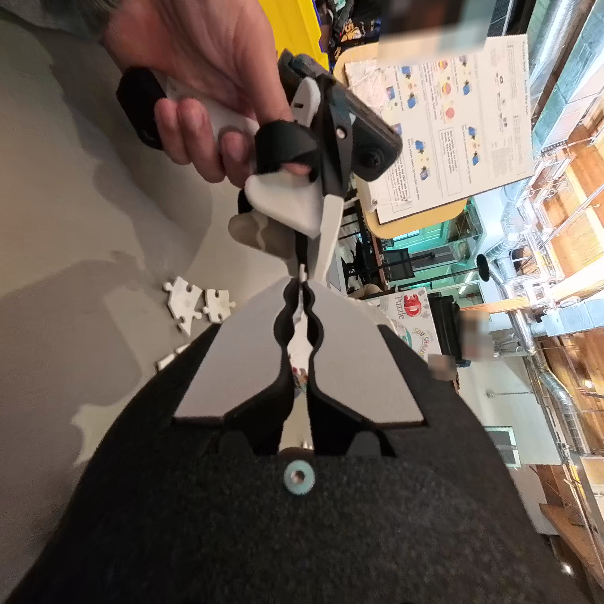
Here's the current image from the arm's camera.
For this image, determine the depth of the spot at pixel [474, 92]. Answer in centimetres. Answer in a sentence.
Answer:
The z-distance from the camera to the spot at pixel [474, 92] is 51.2cm.
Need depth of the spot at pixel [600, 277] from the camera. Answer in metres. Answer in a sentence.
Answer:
The distance between the lens and the spot at pixel [600, 277] is 2.913m.
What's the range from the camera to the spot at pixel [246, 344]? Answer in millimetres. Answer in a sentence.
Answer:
Seen from the camera, the spot at pixel [246, 344] lies at a depth of 85mm.
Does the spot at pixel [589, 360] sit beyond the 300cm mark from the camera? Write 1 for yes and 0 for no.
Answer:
1
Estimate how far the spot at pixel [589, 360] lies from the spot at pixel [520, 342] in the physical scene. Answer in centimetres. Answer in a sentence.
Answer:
The straight-line distance between the spot at pixel [520, 342] and the spot at pixel [589, 360] is 85.9cm.
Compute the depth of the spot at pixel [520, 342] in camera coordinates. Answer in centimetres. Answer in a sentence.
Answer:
Looking through the camera, the spot at pixel [520, 342] is about 462.0cm away.
